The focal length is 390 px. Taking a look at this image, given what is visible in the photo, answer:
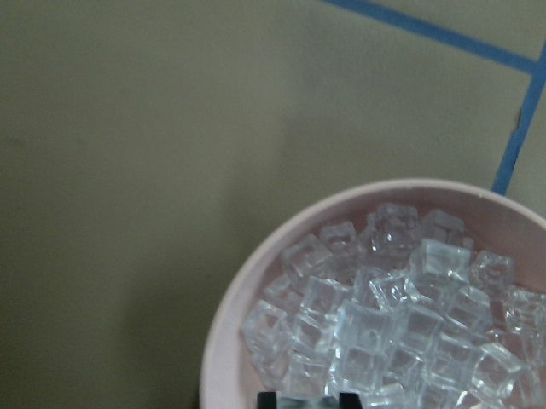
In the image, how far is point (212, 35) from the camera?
28.1 cm

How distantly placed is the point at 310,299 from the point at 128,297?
139mm

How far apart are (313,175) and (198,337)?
0.143 metres

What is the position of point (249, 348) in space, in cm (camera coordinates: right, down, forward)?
(-1.5, 8.8, 23.7)

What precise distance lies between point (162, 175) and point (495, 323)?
0.757 ft

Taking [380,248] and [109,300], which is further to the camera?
[109,300]

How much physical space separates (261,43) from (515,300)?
0.752 ft

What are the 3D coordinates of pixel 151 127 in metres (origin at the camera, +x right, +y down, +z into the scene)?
(-0.088, -0.055, 0.283)

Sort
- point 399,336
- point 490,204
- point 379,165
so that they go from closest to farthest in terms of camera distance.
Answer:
point 490,204, point 399,336, point 379,165

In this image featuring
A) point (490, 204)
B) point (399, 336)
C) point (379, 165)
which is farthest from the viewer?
point (379, 165)

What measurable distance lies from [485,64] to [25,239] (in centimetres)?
35.2

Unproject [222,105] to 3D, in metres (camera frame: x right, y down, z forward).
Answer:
(-0.037, -0.070, 0.282)

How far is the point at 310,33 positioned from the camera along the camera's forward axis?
27.9cm

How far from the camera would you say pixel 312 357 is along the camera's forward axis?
0.739 ft

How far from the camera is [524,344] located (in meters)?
0.219

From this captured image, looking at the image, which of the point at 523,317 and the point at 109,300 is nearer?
the point at 523,317

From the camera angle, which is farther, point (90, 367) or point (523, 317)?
point (90, 367)

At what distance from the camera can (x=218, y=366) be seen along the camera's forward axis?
0.200 meters

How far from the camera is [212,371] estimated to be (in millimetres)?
190

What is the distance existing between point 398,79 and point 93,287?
0.869 feet

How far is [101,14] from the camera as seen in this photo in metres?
0.284

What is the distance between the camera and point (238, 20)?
0.281 m

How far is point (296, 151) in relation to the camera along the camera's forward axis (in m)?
0.280
